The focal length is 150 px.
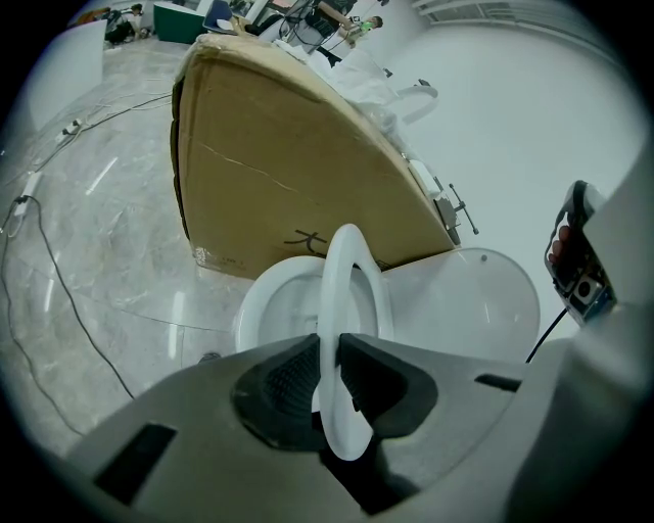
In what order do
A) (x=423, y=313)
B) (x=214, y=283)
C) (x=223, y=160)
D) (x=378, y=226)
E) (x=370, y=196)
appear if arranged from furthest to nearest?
(x=214, y=283) > (x=423, y=313) > (x=378, y=226) > (x=370, y=196) > (x=223, y=160)

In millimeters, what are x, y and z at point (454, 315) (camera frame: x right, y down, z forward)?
(320, 140, 318)

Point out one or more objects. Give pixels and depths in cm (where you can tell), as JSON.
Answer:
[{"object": "white ceramic toilet bowl", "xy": [269, 307]}, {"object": "round white lid", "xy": [460, 307], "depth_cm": 31.1}, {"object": "white plastic ring-shaped toilet seat", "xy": [329, 296]}]

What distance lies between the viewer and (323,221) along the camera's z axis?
10.88 inches

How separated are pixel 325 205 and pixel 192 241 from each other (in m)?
0.380

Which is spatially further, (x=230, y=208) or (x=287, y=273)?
(x=287, y=273)

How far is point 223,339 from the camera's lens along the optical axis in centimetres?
47.6

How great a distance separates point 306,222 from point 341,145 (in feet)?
0.516

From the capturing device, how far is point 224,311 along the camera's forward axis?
0.516 m

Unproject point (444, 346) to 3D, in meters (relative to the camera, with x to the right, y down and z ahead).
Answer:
(0.298, 0.225, 0.314)

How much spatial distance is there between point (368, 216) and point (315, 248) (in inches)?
6.28

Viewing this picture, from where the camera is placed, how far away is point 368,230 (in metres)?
0.301

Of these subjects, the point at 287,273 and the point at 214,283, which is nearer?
the point at 287,273

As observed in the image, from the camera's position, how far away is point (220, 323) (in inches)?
19.32

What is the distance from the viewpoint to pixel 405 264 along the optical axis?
0.450 metres

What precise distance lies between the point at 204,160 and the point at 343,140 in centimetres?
17.7

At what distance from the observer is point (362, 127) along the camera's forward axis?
0.126 meters

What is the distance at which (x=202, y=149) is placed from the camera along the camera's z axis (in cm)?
13.2
